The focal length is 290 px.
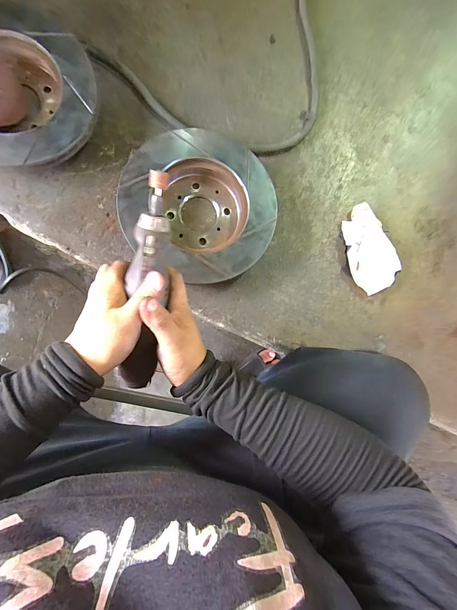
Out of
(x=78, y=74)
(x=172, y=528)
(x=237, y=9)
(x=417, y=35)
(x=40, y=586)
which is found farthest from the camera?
(x=417, y=35)

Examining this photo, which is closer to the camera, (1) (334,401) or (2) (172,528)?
(2) (172,528)

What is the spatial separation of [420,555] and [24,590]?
23.8cm

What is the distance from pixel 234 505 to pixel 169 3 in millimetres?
798

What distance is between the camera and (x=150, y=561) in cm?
15.9

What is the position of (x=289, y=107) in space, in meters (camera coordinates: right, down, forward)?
(0.118, -0.381, 0.558)

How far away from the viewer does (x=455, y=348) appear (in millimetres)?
579

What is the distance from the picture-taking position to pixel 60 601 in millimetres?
134

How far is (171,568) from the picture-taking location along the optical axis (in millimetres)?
157

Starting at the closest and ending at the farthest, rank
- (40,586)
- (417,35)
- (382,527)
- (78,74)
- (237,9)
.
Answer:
(40,586)
(382,527)
(78,74)
(237,9)
(417,35)

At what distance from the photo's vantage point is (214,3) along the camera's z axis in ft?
1.810

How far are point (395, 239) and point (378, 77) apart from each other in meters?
0.347

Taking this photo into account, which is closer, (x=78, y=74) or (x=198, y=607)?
(x=198, y=607)

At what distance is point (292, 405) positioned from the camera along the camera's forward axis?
0.288 metres

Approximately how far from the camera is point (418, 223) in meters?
0.588

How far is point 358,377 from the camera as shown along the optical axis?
36.6 centimetres

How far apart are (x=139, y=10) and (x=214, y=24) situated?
14.2 centimetres

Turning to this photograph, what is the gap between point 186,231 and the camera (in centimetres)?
50.8

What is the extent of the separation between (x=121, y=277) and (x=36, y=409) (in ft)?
0.434

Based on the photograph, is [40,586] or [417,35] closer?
[40,586]

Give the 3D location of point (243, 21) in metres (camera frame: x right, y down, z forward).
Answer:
(0.029, -0.545, 0.556)

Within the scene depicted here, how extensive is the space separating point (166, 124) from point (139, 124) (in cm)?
4.9

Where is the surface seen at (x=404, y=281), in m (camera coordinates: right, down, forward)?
(0.349, -0.046, 0.571)
